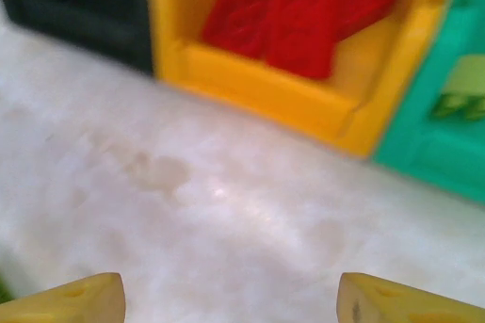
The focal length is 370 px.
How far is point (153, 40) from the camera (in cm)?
19.1
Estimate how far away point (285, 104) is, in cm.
18.1
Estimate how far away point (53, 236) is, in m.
0.24
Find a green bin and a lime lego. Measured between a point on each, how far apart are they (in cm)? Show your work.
Green bin: pixel (455, 157), depth: about 15.5 cm
Lime lego: pixel (477, 77), depth: about 16.8 cm
Difference in the image plane: about 4.1 cm
Depth difference = 16.8 - 15.5 = 1.3 cm
Total distance = sqrt(difference in the image plane^2 + depth difference^2) = sqrt(4.1^2 + 1.3^2) = 4.3 cm
